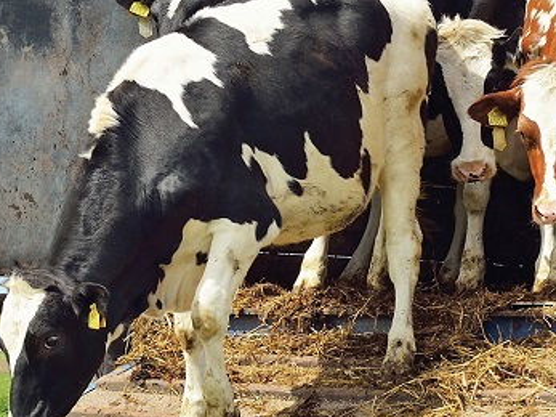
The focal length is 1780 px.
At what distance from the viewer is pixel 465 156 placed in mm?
9035

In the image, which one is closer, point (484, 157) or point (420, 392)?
point (420, 392)

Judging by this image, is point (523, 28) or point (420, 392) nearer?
point (420, 392)

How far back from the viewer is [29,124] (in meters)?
8.79

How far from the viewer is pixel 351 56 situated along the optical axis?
8.35 m

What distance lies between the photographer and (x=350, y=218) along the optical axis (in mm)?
8312

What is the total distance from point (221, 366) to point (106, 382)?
4.18ft

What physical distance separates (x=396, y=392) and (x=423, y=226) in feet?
8.34

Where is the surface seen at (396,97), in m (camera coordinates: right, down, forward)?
(0.57, -0.54, 8.59)

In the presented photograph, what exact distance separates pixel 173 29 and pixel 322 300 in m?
1.52

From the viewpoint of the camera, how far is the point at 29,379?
7.07m

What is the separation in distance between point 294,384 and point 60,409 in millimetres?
1313

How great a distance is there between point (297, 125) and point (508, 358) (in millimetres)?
1415

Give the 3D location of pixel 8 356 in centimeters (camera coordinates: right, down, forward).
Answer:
(-108, 59, 715)

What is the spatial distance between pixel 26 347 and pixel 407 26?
8.99ft

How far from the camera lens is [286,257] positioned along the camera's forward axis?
9.73 meters

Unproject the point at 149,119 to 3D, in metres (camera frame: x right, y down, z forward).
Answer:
(-0.55, -0.38, 7.61)

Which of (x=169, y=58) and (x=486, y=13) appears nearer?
(x=169, y=58)

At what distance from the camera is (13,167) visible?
8.72m

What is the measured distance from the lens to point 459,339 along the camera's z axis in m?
7.92

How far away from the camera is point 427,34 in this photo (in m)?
8.81
